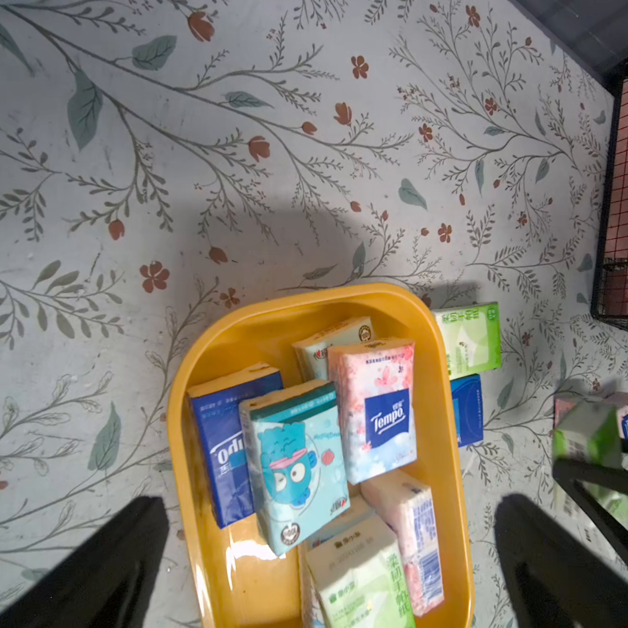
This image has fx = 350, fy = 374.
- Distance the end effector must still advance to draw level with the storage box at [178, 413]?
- 0.055 metres
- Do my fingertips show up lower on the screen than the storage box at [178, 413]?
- yes
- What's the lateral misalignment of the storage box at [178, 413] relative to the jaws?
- left 0.063 metres
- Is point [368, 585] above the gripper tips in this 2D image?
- no
